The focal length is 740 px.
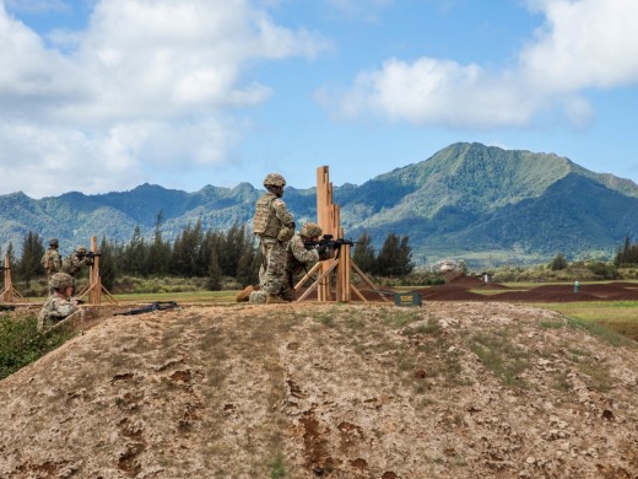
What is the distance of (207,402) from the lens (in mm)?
14052

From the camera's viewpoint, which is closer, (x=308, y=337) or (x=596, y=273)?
(x=308, y=337)

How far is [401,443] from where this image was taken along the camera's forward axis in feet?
43.2

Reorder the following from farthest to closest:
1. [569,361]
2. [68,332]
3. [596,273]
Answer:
[596,273] → [68,332] → [569,361]

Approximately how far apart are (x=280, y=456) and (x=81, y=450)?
3.55 metres

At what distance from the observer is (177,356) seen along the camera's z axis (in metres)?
15.3

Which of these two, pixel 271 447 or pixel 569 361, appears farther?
pixel 569 361

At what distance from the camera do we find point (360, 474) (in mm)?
12512

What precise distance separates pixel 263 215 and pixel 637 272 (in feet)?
218

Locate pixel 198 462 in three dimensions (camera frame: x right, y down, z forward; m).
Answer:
(-2.07, 3.82, 12.63)

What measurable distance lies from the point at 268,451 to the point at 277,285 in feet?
21.2

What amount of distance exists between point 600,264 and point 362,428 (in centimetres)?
7181

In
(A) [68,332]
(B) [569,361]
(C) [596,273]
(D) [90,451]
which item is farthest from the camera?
(C) [596,273]

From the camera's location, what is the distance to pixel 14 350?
60.4 ft

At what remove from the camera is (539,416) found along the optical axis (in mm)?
13992

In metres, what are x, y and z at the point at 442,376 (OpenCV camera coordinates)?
(2.45, 2.73, 14.86)

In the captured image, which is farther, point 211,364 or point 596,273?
point 596,273

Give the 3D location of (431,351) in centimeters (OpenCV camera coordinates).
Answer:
(234, 235, 1560)

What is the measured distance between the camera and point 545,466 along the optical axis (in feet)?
42.5

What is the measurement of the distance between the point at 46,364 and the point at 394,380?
7407 millimetres

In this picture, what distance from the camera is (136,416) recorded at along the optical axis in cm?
1357

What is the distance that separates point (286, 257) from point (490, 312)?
514 cm

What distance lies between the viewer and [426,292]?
5488 centimetres
